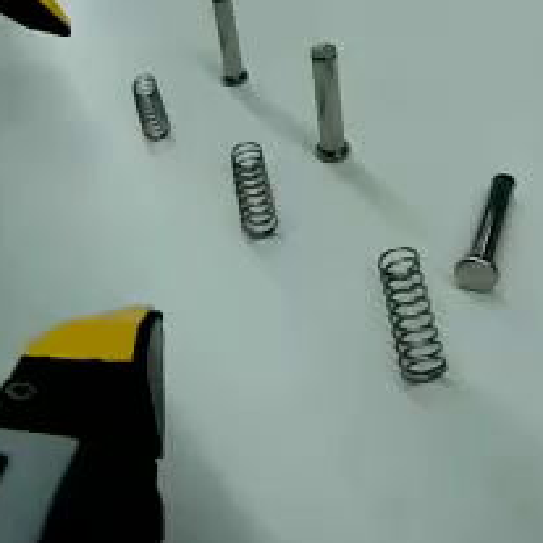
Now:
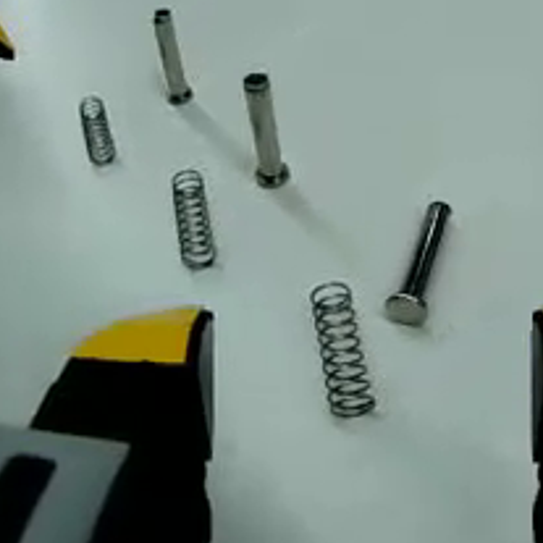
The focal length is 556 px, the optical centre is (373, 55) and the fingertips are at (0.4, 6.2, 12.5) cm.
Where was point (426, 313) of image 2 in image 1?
[496, 277]
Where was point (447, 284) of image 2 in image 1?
[513, 252]
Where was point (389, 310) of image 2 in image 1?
[458, 276]
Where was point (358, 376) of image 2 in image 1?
[429, 339]
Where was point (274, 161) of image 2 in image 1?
[336, 136]
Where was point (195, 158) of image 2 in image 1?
[253, 133]
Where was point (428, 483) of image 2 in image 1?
[498, 451]
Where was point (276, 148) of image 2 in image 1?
[339, 123]
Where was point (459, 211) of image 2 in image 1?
[519, 185]
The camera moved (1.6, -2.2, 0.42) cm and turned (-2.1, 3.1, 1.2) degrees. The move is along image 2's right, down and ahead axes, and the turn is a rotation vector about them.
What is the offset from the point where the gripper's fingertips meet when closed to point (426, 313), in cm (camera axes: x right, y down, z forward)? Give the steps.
Same point in image 1: (496, 277)
Lens distortion: too large to triangulate
Depth by eye ~ 19.4 cm
Right of the camera ~ 2.0 cm
Down from the camera ~ 9.8 cm
Offset = (right, down, depth) - fingertips = (2.0, 9.8, 19.4) - (0.4, 6.2, 12.5) = (1.6, 3.6, 6.9) cm
Would the fingertips close on that exact spot? no
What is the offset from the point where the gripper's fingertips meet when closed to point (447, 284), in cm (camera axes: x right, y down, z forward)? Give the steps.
Same point in image 1: (513, 252)
Lens distortion: noticeable, but triangulation still works here
With the camera's turn undone = (513, 252) rotated by (2.1, -3.1, -1.2) degrees = (484, 225)
Disparity in y = 225 - 284 = -59 px
Pixels from centre = 225 - 55 = 170 px
Depth = (focal length * move down - pixels from centre * move ahead) / disparity = (556 * (-2.2) - 170 * 0.42) / (-59) = (-1223.2 - 71.4) / (-59) = -1294.6 / (-59) = 21.9 cm
Right of the camera ~ 3.1 cm
Down from the camera ~ 9.7 cm
Offset = (right, down, depth) - fingertips = (3.1, 9.7, 21.9) - (0.4, 6.2, 12.5) = (2.7, 3.5, 9.4) cm
Would the fingertips close on that exact spot? no
